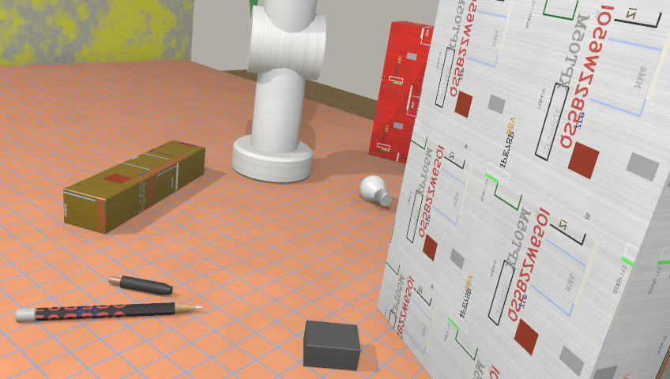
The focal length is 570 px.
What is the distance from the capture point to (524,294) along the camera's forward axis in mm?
322

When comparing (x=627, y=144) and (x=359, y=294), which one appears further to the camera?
(x=359, y=294)

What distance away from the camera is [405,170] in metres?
0.441

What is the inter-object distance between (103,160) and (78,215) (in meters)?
0.187

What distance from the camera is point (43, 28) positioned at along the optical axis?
1.116m

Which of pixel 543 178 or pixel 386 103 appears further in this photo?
pixel 386 103

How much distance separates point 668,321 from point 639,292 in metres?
0.036

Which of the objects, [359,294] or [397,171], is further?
[397,171]

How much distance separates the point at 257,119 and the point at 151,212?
192 mm

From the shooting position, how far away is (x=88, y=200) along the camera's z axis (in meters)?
0.528

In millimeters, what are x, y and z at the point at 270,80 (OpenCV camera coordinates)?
(-79, -133, 693)

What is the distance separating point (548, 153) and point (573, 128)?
0.021m

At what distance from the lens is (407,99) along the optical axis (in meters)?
0.848

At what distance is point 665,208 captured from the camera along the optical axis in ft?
0.819

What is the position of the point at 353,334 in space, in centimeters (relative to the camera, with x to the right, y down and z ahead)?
(1.4, 10.6, 41.5)

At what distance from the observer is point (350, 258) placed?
564 mm

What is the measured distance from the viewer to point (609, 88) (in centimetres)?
26.8

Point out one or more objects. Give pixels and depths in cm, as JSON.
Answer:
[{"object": "bulb", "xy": [375, 190], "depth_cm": 68.9}, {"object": "plug", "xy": [141, 285], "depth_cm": 45.3}, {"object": "box", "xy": [132, 186], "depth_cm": 56.1}]
